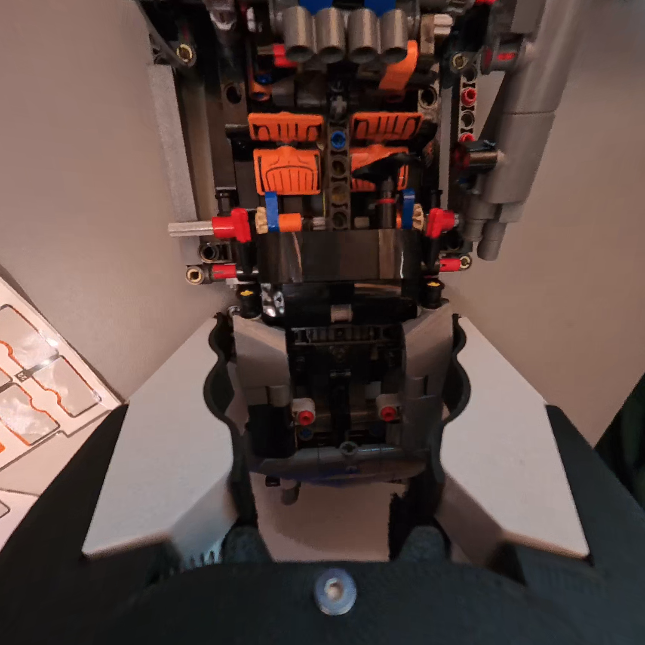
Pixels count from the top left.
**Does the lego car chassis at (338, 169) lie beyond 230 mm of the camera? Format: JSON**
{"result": false}

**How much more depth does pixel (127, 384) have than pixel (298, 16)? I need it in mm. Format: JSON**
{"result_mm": 60}

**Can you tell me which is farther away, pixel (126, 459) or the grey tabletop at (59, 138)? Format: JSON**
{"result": "grey tabletop at (59, 138)"}

